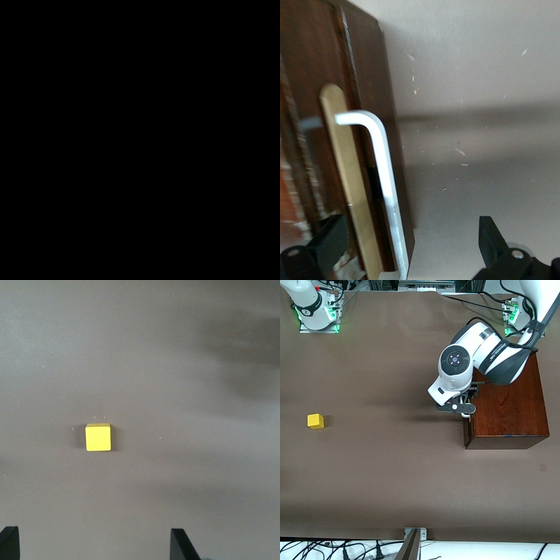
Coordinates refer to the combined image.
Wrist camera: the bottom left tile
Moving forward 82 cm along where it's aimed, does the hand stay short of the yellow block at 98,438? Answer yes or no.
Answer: no
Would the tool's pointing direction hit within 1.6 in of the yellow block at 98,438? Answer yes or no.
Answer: yes
